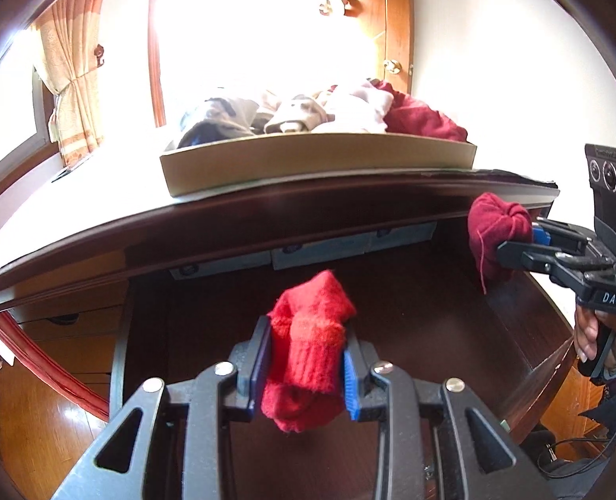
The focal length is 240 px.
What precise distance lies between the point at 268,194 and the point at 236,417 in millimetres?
120

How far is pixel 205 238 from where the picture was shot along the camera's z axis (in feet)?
0.477

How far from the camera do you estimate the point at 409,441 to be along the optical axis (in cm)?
4.2

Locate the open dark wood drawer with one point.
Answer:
(430,308)

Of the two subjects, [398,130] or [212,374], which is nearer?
[212,374]

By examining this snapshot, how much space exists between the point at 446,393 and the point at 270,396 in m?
0.067

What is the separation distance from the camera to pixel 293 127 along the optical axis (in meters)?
0.180

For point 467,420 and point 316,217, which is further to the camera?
point 316,217

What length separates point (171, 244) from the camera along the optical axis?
137mm

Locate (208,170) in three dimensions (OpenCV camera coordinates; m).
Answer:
(-0.060, -0.048, 0.132)

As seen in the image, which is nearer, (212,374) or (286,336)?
(212,374)

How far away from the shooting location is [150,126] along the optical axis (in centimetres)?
82.5

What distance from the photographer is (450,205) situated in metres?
0.201

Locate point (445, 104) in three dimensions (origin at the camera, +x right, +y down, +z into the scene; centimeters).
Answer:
(54.8, -59.0, 72.5)

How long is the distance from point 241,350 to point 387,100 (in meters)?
0.250

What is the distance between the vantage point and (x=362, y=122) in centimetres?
19.1

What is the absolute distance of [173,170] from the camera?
12.3cm

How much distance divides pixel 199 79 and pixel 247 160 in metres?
1.190
